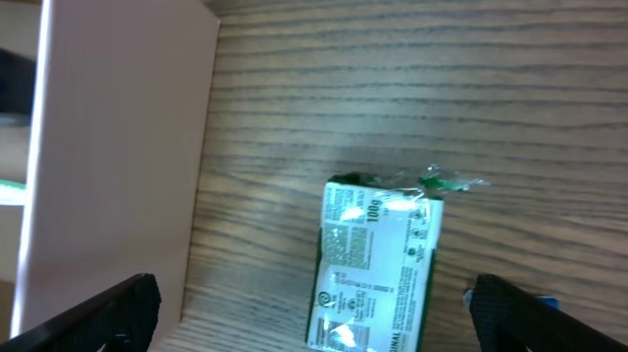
[request] how far is it pixel (608, 171) to pixel (348, 132)
[meters] Answer in a sentence.
[reply] Pixel (608, 171) and pixel (348, 132) sit about 0.134 m from each other.
[request] How far is pixel (78, 291) from me, looking through this camera, in meters? Answer in a sentence.
[reply] Seen from the camera, pixel (78, 291) lies at a depth of 0.115 m.
[request] What's the spatial distance between pixel (192, 117) and pixel (78, 291), in meters? Answer in a sentence.
[reply] The segment joining pixel (192, 117) and pixel (78, 291) has a length of 0.099 m.
